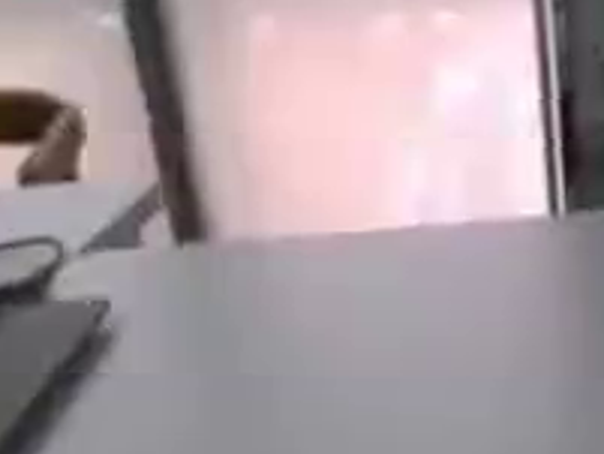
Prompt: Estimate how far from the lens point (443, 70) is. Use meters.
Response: 1.73 m

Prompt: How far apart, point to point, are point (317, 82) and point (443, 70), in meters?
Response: 0.23 m

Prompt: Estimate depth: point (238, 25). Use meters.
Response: 1.81 m

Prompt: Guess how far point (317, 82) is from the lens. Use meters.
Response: 1.80 m

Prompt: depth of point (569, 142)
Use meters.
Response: 1.04 m

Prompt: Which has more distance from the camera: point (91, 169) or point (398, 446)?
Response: Point (91, 169)

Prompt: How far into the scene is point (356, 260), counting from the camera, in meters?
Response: 0.61 m

